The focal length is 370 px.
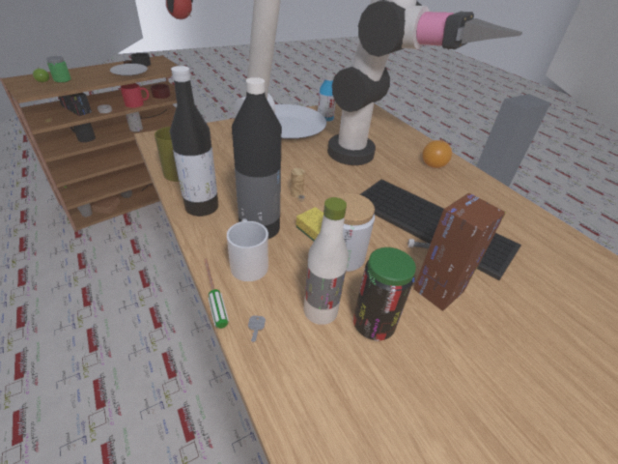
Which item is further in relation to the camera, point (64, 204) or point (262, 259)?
point (64, 204)

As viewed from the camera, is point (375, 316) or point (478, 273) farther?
point (478, 273)

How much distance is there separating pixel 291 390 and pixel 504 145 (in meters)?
2.283

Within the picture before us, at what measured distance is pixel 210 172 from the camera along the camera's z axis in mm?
762

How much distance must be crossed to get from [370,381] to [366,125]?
2.195 ft

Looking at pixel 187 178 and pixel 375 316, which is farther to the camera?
pixel 187 178

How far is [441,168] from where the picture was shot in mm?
1041

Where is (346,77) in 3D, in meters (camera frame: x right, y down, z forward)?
(0.091, -0.375, 0.895)

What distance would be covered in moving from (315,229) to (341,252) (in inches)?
9.17

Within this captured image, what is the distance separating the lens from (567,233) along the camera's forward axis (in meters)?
0.853

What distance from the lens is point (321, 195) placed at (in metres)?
0.903

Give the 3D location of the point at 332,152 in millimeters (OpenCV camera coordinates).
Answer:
(66, -222, 1024)

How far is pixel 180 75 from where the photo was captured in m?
0.638

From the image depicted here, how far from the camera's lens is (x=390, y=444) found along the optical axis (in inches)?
19.11

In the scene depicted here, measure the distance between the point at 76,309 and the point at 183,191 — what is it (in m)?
1.252

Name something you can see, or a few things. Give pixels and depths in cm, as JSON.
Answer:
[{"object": "box", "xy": [457, 248], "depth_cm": 57.8}, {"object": "screwdriver", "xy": [216, 304], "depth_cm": 61.1}, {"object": "cylinder", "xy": [297, 182], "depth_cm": 86.0}, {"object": "bottle", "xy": [258, 159], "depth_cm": 64.0}]

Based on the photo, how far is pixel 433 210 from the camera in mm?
859

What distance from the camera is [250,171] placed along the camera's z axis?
0.657 metres
